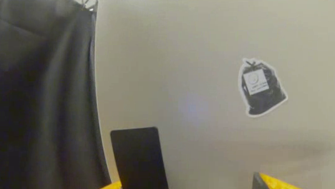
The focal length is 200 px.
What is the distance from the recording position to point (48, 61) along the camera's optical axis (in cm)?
76.8

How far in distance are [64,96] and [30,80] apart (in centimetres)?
18.6

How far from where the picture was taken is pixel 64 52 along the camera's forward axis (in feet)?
2.798

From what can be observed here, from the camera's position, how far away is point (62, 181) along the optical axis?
2.323ft

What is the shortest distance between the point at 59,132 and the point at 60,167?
168 millimetres

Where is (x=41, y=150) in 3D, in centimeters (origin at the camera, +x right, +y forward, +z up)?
(-51.4, 67.4, -24.6)

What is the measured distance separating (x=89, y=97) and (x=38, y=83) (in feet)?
0.942

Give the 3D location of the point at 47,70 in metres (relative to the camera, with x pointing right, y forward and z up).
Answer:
(-0.520, 0.765, 0.114)

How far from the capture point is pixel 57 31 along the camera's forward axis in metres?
0.813

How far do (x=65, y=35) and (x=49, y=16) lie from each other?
0.465 ft

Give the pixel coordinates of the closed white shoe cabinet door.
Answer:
(236, 98)

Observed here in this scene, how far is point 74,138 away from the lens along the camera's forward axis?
0.834 meters

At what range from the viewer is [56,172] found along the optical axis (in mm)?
701

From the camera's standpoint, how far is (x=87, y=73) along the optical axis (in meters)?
0.967

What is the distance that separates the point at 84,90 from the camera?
3.074 feet

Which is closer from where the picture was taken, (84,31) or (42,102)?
(42,102)
